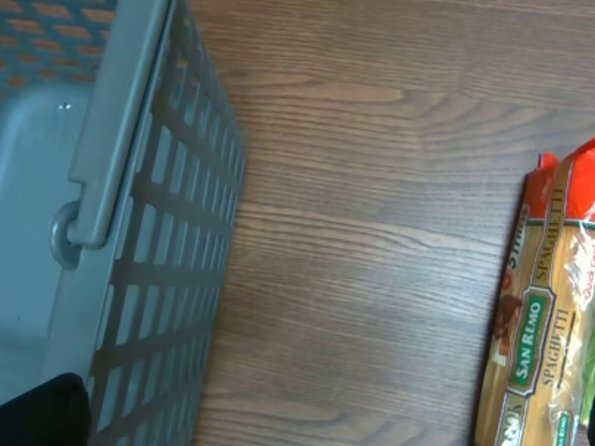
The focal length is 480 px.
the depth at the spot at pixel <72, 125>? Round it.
47 cm
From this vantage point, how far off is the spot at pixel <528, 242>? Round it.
36 cm
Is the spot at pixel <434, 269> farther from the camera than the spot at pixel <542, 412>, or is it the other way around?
the spot at pixel <434, 269>
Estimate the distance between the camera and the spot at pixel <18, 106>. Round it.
47 cm
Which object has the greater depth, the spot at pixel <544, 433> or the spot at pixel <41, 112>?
the spot at pixel <41, 112>
